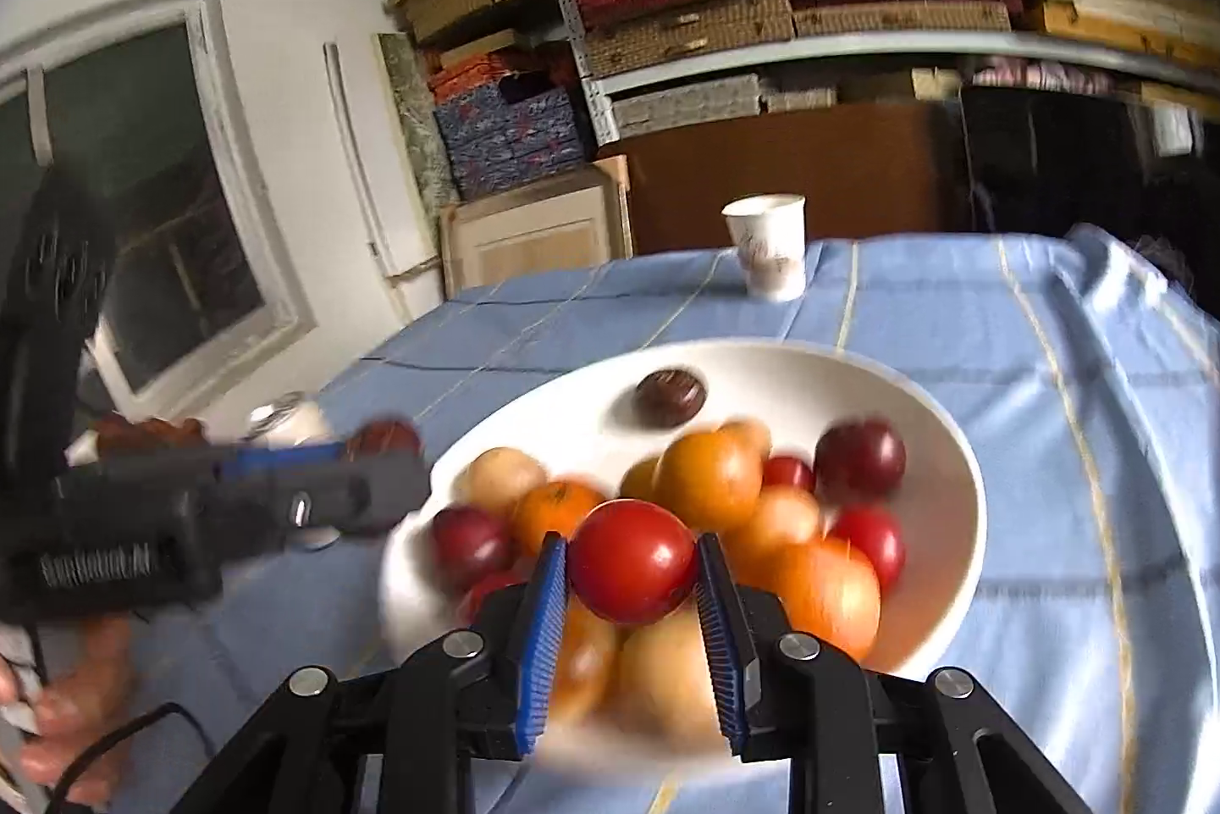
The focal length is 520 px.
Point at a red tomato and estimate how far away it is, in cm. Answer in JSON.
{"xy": [632, 555], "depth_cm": 10.9}
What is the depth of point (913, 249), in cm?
46.0
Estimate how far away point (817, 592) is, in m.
0.132
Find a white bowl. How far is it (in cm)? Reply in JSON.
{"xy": [576, 424], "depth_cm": 31.2}
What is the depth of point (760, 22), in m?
0.941
